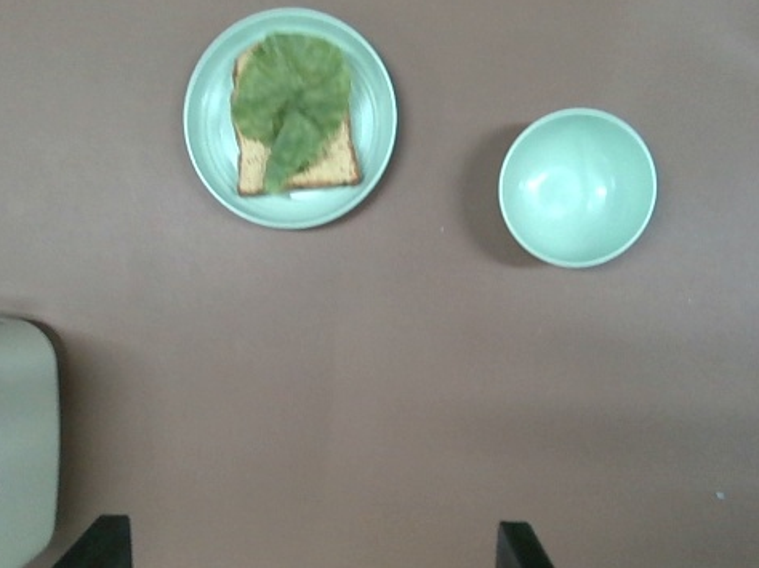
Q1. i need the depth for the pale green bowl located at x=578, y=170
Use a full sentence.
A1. The z-distance from the camera to the pale green bowl located at x=578, y=170 is 57.5 centimeters.

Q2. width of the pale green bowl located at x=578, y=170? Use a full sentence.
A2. The real width of the pale green bowl located at x=578, y=170 is roughly 13.2 centimeters.

